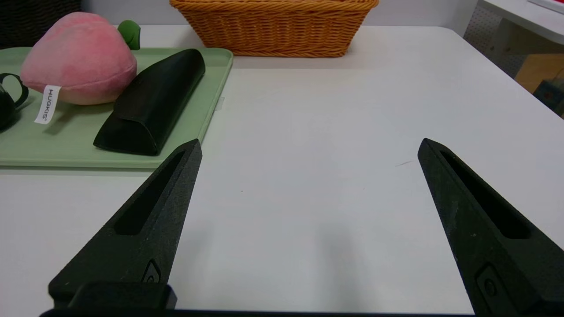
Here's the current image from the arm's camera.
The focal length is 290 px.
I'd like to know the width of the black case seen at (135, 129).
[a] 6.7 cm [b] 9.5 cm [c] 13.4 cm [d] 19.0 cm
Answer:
[a]
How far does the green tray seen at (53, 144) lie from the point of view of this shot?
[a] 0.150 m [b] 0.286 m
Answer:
[b]
